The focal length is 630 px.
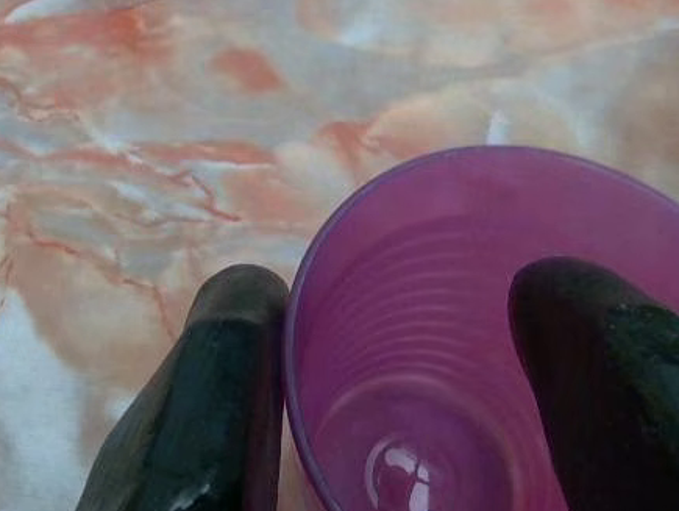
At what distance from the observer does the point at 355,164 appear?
20.0cm

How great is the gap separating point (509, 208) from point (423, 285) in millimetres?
25

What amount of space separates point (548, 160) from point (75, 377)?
0.119m

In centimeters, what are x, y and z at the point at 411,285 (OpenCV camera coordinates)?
(1.5, 0.6, 13.5)

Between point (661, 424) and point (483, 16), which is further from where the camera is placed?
point (483, 16)

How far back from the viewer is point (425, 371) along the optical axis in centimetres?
15.5

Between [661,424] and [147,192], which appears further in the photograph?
[147,192]

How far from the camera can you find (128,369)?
15.5cm

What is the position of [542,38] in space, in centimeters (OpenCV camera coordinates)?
(7.6, -8.2, 24.4)

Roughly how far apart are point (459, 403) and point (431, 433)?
0.033ft

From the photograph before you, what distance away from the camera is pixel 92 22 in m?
0.219

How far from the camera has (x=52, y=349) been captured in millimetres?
155

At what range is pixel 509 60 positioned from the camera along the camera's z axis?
235 millimetres

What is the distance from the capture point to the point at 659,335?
70 mm

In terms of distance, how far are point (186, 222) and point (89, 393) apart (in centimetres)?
5.5

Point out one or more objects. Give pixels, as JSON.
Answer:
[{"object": "purple plastic cup", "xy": [534, 428]}]

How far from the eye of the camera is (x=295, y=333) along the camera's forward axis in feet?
0.282

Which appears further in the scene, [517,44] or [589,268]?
[517,44]
